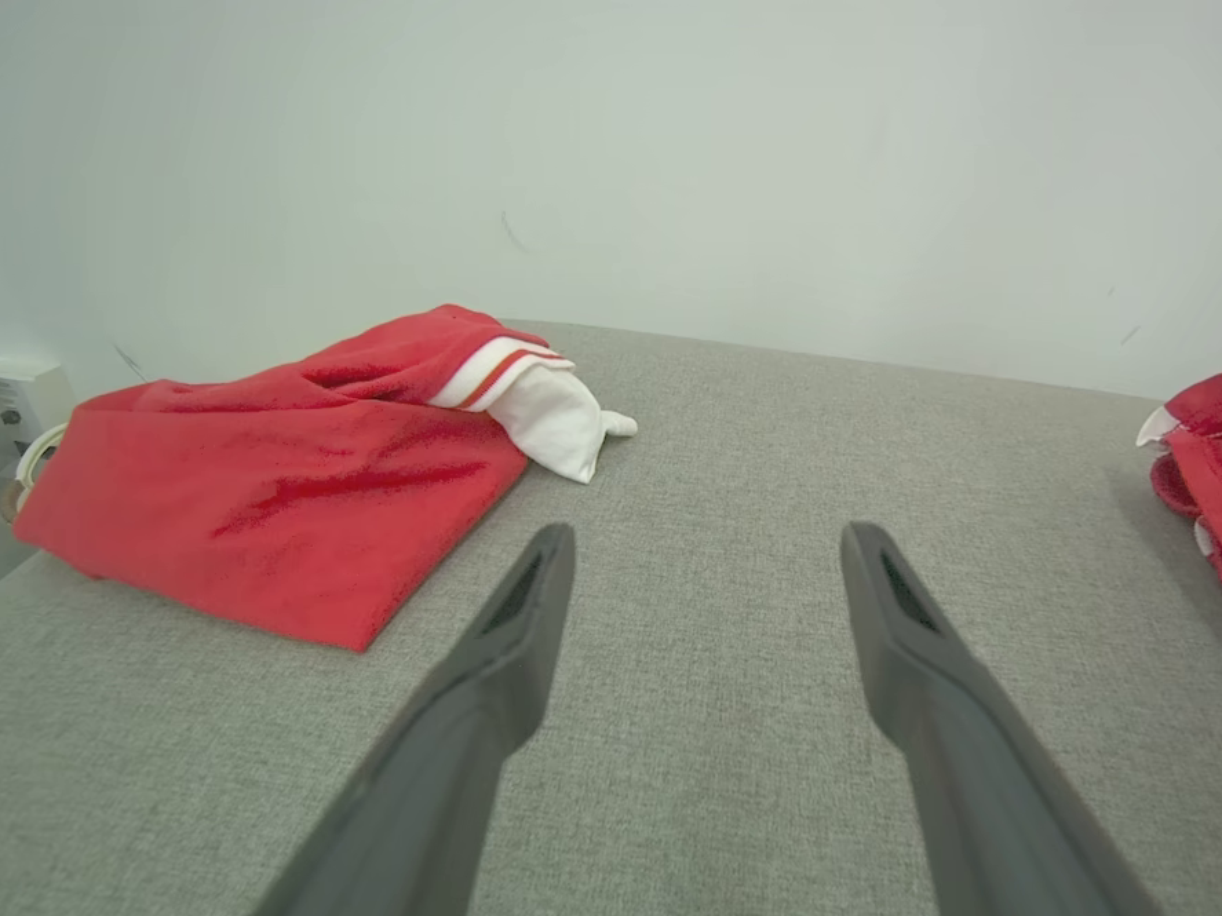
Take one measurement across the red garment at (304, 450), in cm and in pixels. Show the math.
Physical span ≈ 15.1 cm
Edges: (116, 391), (488, 509)
Apparent span = √((488 − 116)² + (509 − 391)²) = 390 px
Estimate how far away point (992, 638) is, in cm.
22.5
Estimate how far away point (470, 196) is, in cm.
58.4
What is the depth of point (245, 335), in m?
0.671
